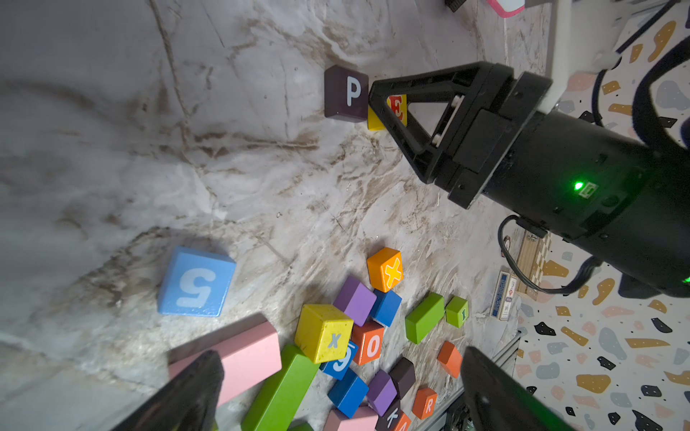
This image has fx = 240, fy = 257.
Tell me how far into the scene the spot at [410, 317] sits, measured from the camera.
11.2 in
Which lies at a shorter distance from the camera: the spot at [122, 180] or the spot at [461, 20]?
the spot at [122, 180]
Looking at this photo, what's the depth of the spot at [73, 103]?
4.0 in
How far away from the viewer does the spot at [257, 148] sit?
6.0 in
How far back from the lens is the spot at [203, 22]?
5.0 in
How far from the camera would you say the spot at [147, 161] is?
4.7 in
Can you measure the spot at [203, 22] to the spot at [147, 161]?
2.9 in
